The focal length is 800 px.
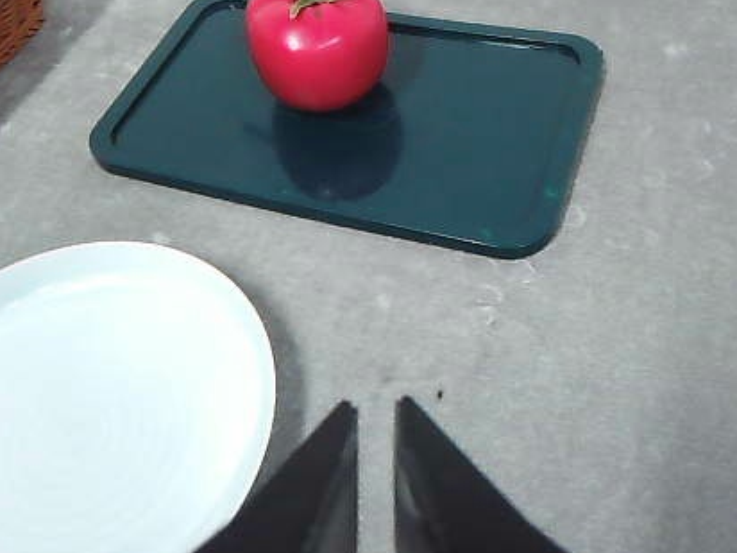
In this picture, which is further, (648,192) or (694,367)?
(648,192)

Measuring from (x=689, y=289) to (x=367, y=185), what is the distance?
0.535 feet

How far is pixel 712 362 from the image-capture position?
34.3 cm

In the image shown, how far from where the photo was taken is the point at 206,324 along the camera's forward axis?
37.1 centimetres

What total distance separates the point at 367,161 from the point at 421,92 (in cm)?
6.1

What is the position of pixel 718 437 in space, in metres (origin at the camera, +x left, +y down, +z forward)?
(-0.138, 0.064, 0.324)

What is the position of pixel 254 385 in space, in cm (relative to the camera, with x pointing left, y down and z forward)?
(4.9, 4.7, 34.8)

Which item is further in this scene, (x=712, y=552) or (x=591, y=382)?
(x=591, y=382)

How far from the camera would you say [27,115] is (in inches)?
19.00

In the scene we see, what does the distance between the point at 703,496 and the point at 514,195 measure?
16.1cm

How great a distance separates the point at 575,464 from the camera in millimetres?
324

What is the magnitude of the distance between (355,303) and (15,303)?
0.534 ft

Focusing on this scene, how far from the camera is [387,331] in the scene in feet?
1.21

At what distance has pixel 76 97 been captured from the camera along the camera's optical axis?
1.602ft

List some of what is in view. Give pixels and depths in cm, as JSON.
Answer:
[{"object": "dark tray", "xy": [467, 163], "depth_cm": 41.7}, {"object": "tomato", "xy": [319, 34], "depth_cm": 40.7}, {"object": "desk", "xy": [714, 346], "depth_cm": 34.7}]

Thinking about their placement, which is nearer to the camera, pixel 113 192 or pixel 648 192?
pixel 648 192

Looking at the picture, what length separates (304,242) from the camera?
15.92 inches

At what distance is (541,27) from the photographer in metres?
0.48
